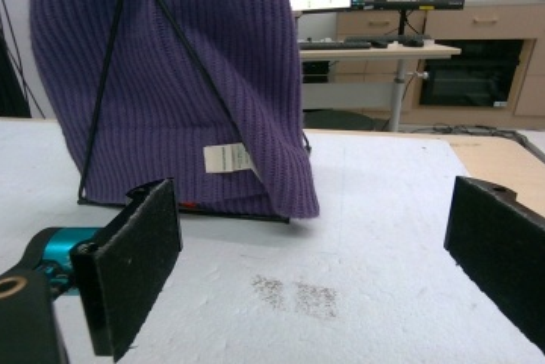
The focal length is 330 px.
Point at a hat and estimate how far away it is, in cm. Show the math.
Pixel: (177, 106)
Endpoints: (53, 110), (300, 110)
Apparent span = 300 - 53 = 247 px
Real span: about 19.4 cm
Depth = focal length * real span / apparent span = 330 * 19.4 / 247 = 25.9 cm
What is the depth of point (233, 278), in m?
0.21
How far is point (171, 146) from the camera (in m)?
0.26
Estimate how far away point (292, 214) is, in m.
0.23
